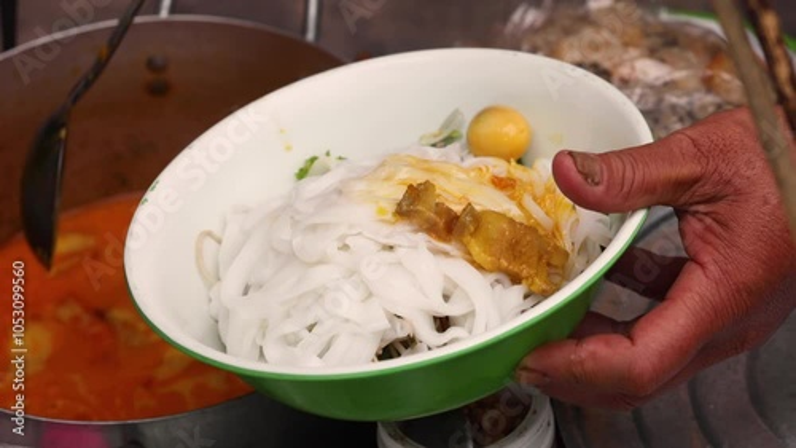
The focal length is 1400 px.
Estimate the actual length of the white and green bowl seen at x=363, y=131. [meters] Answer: 0.200
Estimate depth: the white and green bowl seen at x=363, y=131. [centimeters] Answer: 55.5
